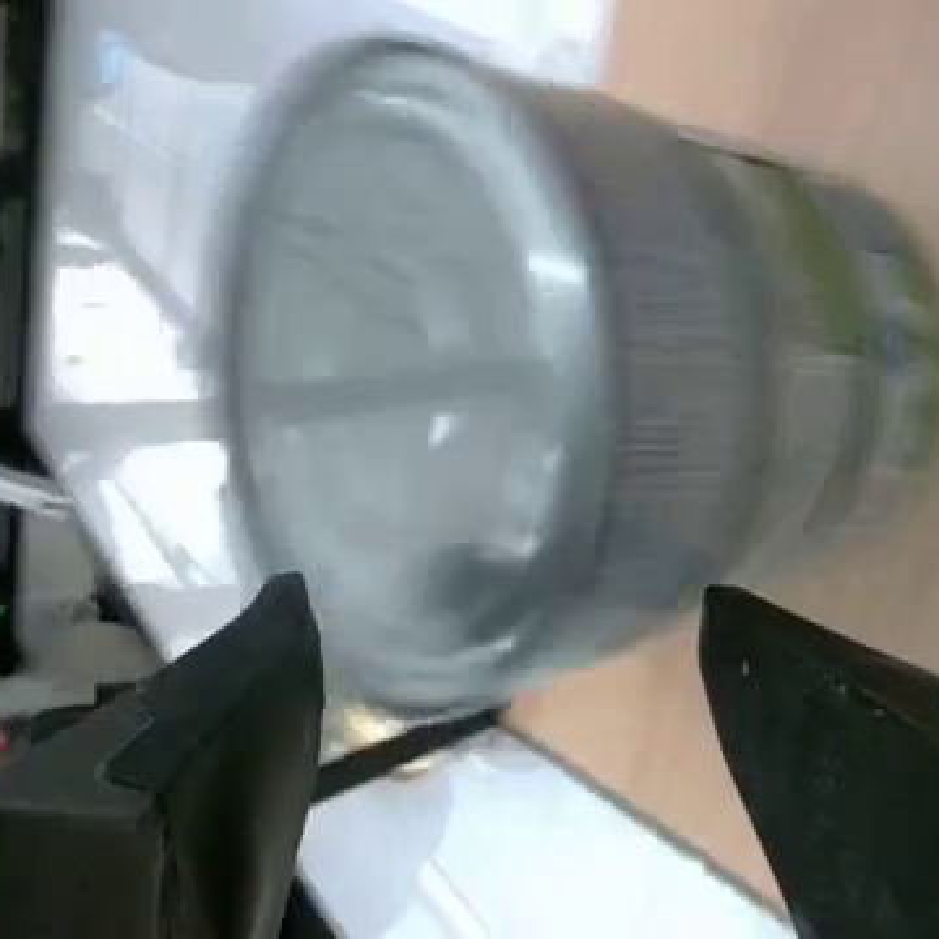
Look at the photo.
(1) What left-right and up-down translation of the end effector aligns it with the top tin at (562, 392), leaving depth alone (cm)? Roughly is fine. Spell it out.
Solution: Zero centimetres to the right; three centimetres up
(2) How much distance separates the camera from the top tin at (562, 392) (cm)? Roughly is fine. Spell it out.
Solution: Nine centimetres
